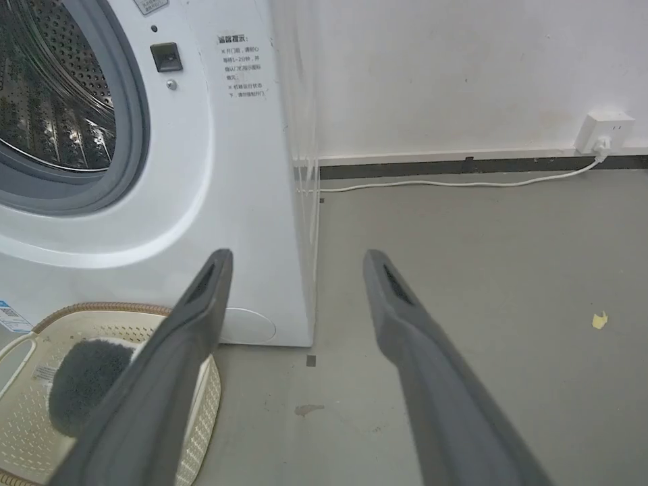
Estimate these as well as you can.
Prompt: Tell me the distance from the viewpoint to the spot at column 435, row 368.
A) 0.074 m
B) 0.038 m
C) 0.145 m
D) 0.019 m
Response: A) 0.074 m

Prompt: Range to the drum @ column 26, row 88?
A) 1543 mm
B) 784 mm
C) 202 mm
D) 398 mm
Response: D) 398 mm

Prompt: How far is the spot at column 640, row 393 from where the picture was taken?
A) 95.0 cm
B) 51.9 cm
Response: B) 51.9 cm

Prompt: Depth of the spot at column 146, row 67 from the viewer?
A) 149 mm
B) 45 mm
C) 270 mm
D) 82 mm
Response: C) 270 mm

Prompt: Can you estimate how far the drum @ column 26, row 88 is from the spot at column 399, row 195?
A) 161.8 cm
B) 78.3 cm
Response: B) 78.3 cm

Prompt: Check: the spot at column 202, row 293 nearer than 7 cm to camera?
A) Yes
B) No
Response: B) No

